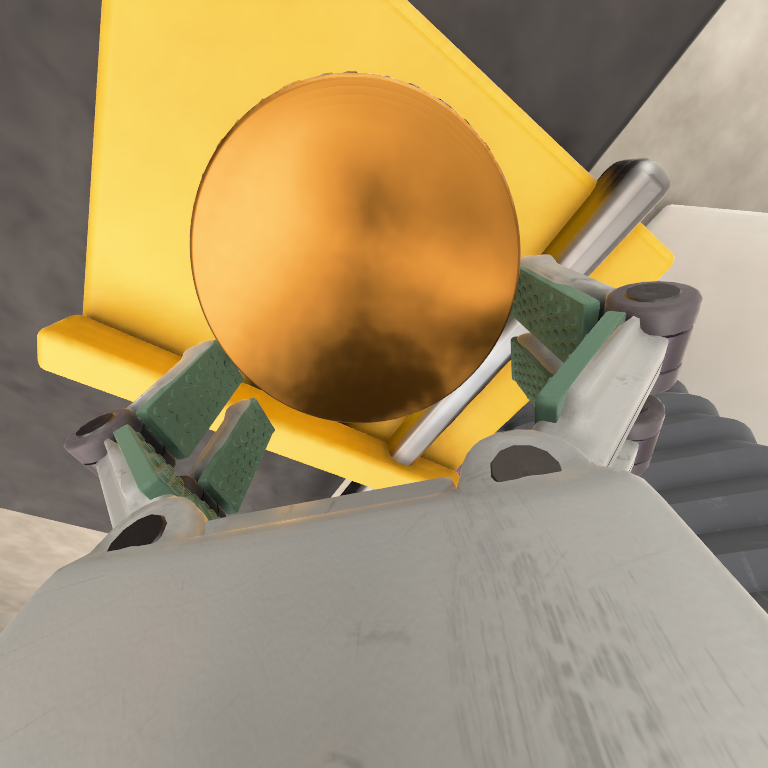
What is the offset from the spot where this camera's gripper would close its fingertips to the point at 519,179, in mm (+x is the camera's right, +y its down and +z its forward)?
(73, -93, 26)

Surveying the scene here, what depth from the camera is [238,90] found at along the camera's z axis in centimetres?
13.4

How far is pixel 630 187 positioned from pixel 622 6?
9.8 cm

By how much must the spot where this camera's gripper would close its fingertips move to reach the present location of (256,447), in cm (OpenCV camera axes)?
(-5.0, 3.8, 0.2)

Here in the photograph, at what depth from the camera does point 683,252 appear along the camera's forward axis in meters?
0.88

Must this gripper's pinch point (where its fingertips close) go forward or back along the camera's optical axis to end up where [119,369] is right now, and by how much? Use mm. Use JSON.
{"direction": "forward", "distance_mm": 49}

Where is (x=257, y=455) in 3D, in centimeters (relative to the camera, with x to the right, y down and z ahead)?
(-5.4, 3.0, 13.1)

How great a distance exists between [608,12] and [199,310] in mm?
270

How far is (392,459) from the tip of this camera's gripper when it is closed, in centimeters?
13.1

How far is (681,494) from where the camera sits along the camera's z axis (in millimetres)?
280

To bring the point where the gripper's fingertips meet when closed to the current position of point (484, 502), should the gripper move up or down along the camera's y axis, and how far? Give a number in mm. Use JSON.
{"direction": "down", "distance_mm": 24}

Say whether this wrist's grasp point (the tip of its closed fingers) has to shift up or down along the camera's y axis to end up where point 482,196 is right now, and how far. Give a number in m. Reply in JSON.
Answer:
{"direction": "up", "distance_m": 0.025}

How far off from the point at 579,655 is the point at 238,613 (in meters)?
0.03

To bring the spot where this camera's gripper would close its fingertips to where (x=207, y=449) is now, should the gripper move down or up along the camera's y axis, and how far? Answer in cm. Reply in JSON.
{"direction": "down", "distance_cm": 3.5}

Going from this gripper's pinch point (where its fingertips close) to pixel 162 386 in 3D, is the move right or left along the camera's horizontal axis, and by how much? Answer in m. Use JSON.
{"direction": "left", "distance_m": 0.064}

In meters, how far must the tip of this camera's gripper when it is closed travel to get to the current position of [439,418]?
0.10

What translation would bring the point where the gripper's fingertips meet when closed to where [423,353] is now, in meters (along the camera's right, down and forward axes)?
(0.014, 0.003, -0.057)

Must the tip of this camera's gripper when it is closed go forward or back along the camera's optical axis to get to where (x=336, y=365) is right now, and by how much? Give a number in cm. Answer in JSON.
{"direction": "back", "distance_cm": 5.8}

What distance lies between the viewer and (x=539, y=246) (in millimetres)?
173

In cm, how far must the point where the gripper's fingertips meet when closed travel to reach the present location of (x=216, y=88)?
13.7
